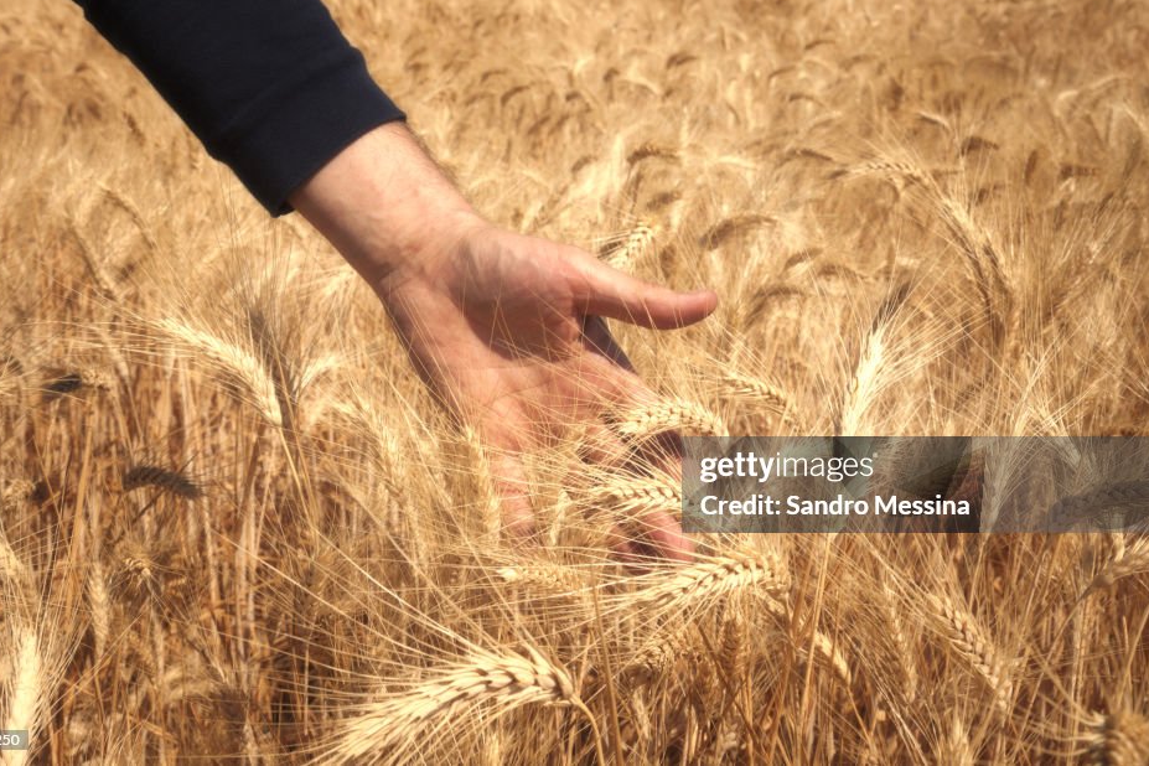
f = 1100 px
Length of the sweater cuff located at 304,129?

90 mm.

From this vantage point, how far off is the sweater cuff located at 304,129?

605 mm.

